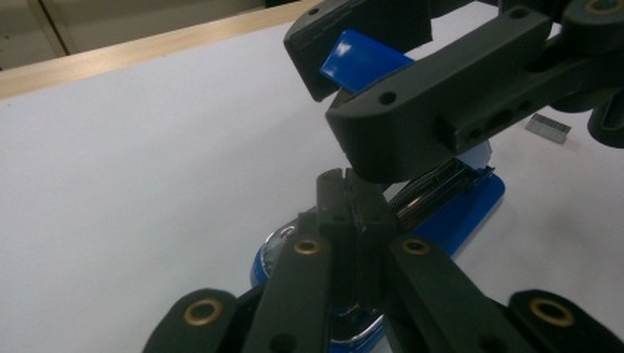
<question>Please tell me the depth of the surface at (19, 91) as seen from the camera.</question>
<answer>Approximately 26.1 cm.</answer>
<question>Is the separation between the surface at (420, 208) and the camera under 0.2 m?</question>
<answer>yes</answer>
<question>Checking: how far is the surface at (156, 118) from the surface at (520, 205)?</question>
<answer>About 22.8 cm apart.</answer>
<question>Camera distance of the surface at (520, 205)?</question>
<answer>17.4 cm from the camera.</answer>
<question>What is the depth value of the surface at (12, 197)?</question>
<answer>I'd estimate 16.1 cm.</answer>
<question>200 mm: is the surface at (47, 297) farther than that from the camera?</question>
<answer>no</answer>
